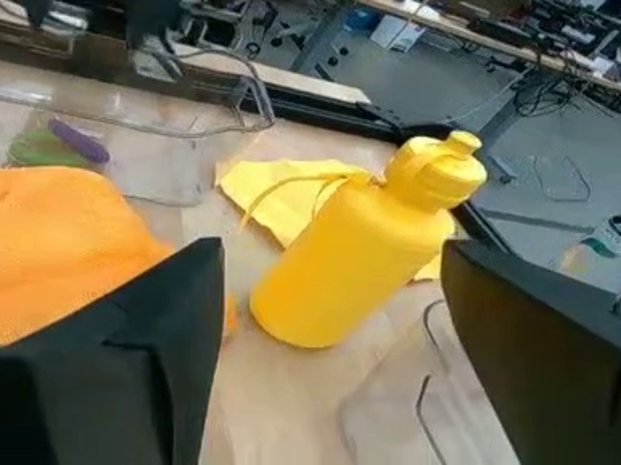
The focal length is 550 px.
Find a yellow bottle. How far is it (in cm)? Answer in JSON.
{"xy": [380, 229], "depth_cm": 31.6}
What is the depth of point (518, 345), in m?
0.082
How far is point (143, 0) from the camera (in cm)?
26.5
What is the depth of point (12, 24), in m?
0.433
